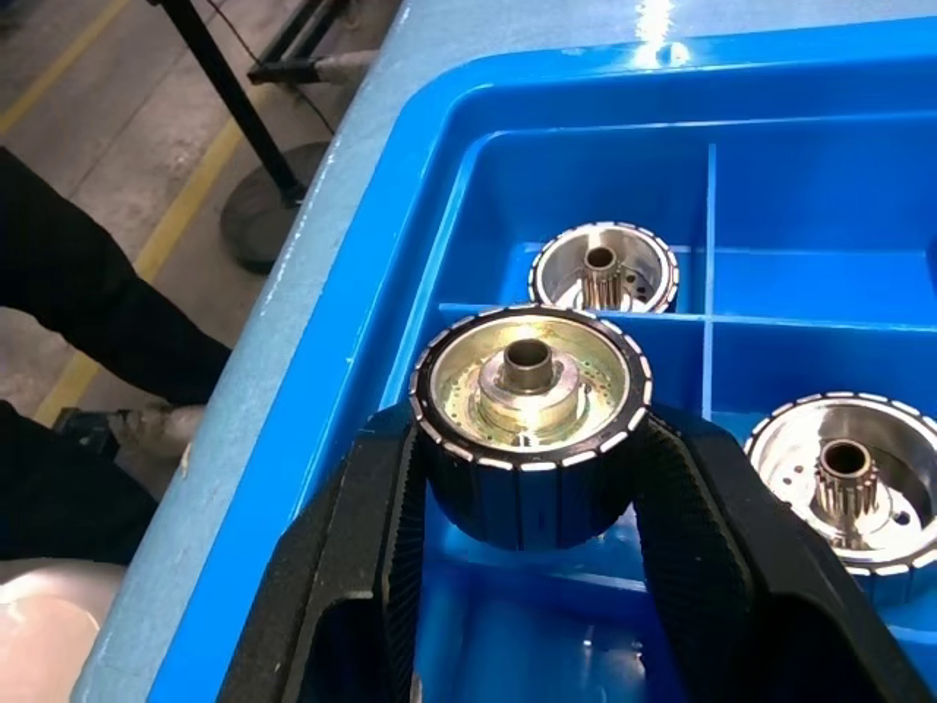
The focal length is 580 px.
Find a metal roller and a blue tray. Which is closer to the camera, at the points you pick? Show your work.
Metal roller: at (532, 394), depth ≈ 8.3 cm
Blue tray: at (776, 154), depth ≈ 14.5 cm
Compare the depths: 8.3 < 14.5
Closer to the camera: metal roller
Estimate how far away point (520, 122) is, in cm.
15.4
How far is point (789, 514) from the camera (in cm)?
6.6
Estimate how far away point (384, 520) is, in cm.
6.7
